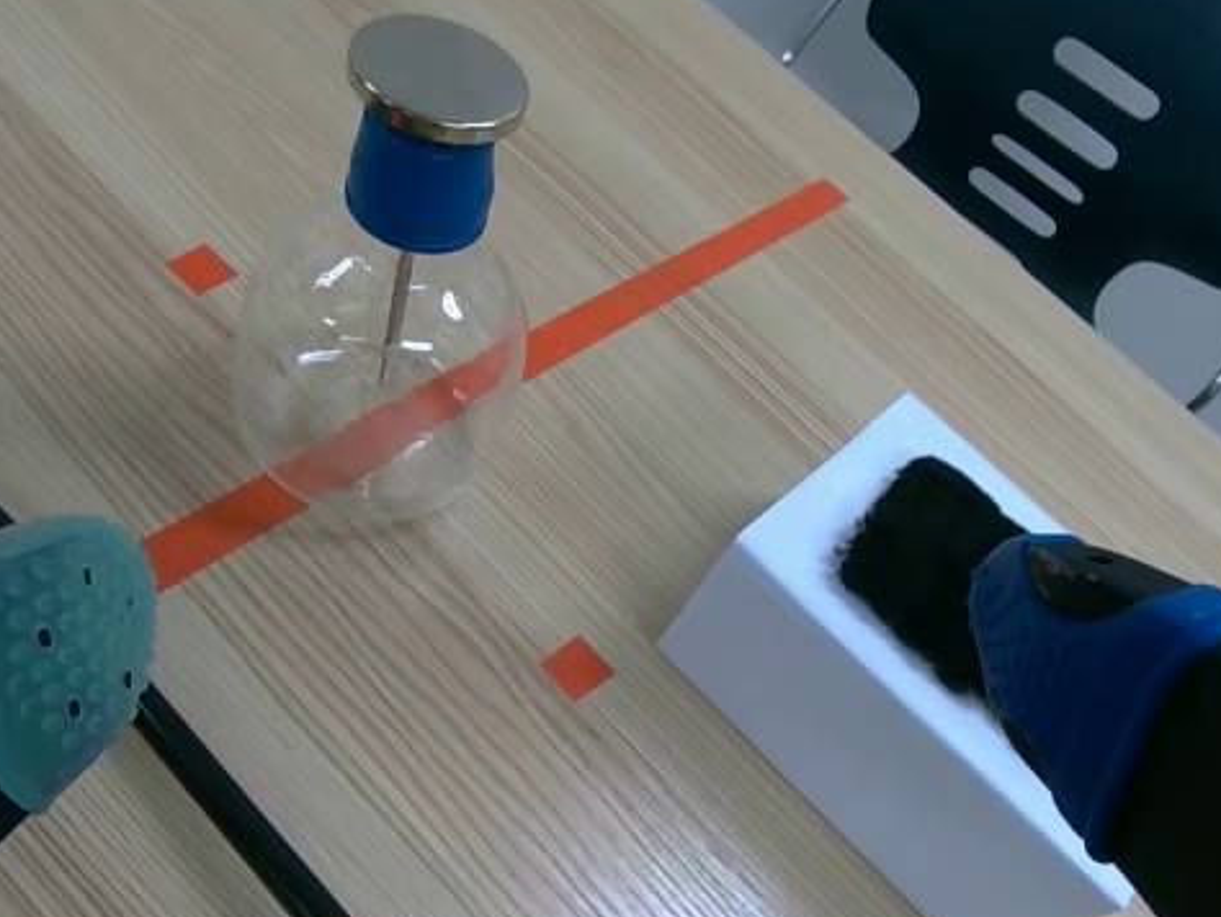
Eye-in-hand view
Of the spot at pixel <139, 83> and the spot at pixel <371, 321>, the spot at pixel <371, 321> is higher.
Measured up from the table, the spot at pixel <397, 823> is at 0 mm.
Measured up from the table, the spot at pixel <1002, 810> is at 74 mm.
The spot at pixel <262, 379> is 58 mm above the table.
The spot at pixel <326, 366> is 75 mm above the table.
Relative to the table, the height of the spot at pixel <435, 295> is 96 mm.
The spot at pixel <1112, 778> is 243 mm above the table.
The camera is 314 mm above the table.
